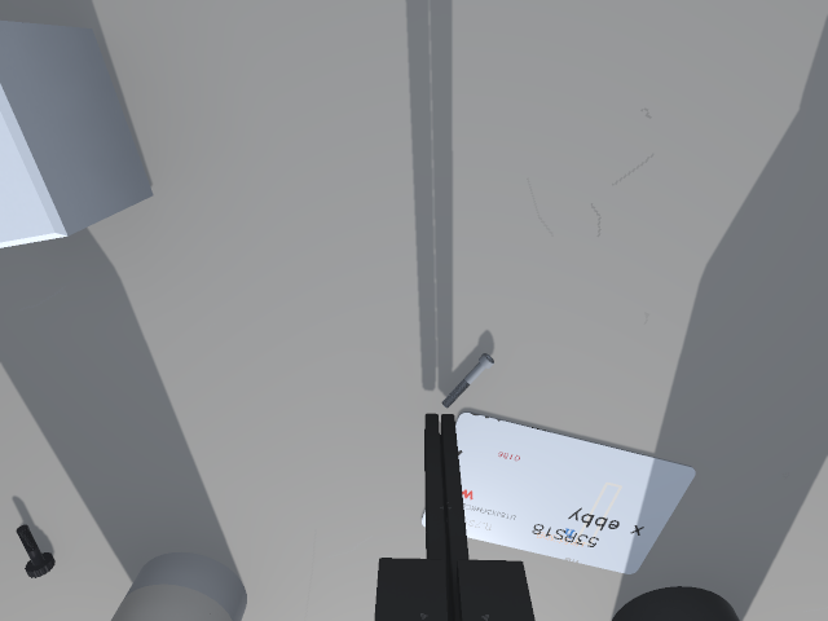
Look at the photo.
What's the distance between the gripper's fingertips and the bolt at [38, 558]?
A: 16.9 centimeters
B: 1.6 centimeters
C: 3.6 centimeters
D: 7.8 centimeters
A
need to line the fingers up with the card, which way, left or right?
A: left
B: right
B
To line the hand up with the bolt at [468, 379], how far left or right, and how far up or down? [cm]
0.9 centimeters to the right / 1.6 centimeters up
Between point [479, 472] and point [313, 276], which lies closer to the gripper fingers?
A: point [313, 276]
B: point [479, 472]
B
